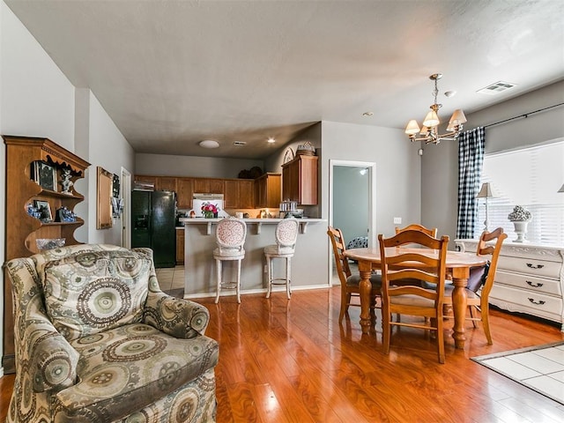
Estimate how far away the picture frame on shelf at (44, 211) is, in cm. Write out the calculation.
Opposite edges: (41, 200), (47, 222)
Physical span: about 18.8 cm
Apparent span = sqrt((47 - 41)^2 + (222 - 200)^2) = 23 px
Focal length: about 300 px
Depth = focal length * physical span / apparent span = 300 * 18.8 / 23 = 245.2 cm
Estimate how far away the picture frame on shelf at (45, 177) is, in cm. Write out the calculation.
Opposite edges: (43, 161), (44, 189)
Physical span: about 22.8 cm
Apparent span = sqrt((44 - 43)^2 + (189 - 161)^2) = 28 px
Depth = focal length * physical span / apparent span = 300 * 22.8 / 28 = 244.3 cm
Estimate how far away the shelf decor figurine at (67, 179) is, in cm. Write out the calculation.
Opposite edges: (66, 168), (68, 194)
Physical span: about 23.8 cm
Apparent span = sqrt((68 - 66)^2 + (194 - 168)^2) = 26 px
Depth = focal length * physical span / apparent span = 300 * 23.8 / 26 = 274.6 cm
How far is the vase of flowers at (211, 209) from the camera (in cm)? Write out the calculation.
Opposite edges: (201, 209), (218, 209)
Physical span: about 25.7 cm
Apparent span = 218 - 201 = 17 px
Depth = focal length * physical span / apparent span = 300 * 25.7 / 17 = 453.5 cm
